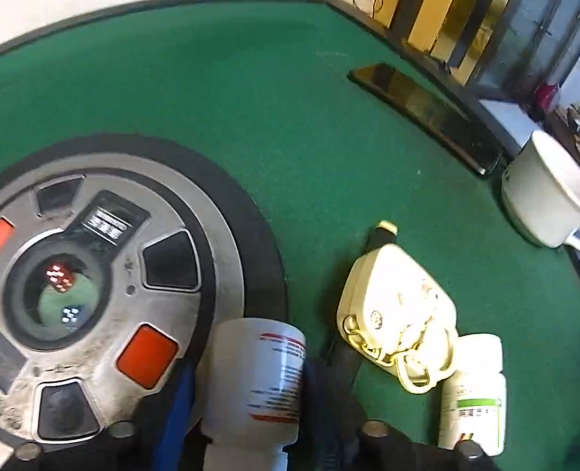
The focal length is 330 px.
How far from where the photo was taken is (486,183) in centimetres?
25.5

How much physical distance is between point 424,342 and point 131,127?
216mm

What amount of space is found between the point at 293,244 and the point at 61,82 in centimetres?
26.1

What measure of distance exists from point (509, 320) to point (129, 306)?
0.746ft

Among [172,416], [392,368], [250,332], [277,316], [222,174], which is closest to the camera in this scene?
[172,416]

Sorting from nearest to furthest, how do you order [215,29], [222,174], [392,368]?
[392,368] → [222,174] → [215,29]

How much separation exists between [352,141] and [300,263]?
116mm

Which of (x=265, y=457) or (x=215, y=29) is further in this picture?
(x=215, y=29)

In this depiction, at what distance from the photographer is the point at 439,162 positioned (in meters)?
0.252

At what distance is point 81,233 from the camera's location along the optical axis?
0.149 metres

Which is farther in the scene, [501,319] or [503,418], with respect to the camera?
[501,319]

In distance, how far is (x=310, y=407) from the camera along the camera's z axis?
0.091 meters

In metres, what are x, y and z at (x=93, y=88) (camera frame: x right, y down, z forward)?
(-0.158, -0.132, 0.224)

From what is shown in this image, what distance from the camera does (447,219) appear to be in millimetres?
214

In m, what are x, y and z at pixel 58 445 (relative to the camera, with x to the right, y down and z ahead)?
(-0.095, 0.085, 0.091)

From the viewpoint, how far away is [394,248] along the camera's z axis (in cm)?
13.9

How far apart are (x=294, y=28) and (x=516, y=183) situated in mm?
304

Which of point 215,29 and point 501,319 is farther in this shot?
point 215,29

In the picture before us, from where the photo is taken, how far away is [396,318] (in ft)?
0.406

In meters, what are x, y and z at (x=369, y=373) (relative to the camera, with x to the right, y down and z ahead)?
(0.039, 0.063, 0.142)

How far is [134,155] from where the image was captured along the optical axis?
186 millimetres

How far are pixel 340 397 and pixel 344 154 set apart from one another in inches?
6.84

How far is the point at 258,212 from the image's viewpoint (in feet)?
0.588
